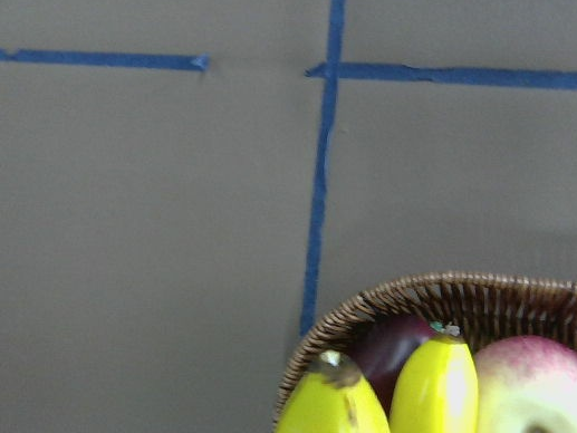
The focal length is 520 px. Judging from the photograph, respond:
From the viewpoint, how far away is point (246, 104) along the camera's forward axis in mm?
357

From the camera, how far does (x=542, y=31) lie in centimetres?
29.5

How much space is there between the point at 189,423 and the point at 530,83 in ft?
1.11

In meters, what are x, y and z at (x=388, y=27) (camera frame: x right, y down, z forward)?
(0.062, -0.116, 0.321)

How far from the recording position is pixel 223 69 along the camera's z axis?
36.0cm

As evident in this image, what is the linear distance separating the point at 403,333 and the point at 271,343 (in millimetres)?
117

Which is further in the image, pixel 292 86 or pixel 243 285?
pixel 243 285

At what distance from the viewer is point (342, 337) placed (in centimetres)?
31.4

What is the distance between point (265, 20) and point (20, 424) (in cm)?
40.8

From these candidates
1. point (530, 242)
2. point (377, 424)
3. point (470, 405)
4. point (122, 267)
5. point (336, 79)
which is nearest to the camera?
point (377, 424)

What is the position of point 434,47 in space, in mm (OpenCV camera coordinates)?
(88, -101, 314)

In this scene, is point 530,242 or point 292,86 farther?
point 292,86

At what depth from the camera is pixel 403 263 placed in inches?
13.14

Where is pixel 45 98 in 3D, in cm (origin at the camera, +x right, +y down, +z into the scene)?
(-19.3, -9.3, 41.1)

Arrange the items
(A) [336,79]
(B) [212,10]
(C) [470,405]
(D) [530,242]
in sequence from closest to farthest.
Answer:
(C) [470,405] → (D) [530,242] → (A) [336,79] → (B) [212,10]

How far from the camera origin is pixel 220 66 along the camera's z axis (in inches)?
14.17

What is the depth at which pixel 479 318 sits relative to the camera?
30.8 centimetres

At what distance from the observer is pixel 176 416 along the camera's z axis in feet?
1.33

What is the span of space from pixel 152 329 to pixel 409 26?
28.6cm

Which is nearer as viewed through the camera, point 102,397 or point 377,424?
point 377,424

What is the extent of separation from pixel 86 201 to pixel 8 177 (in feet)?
0.27

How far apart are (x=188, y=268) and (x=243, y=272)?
46mm

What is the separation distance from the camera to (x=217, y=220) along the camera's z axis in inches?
14.72
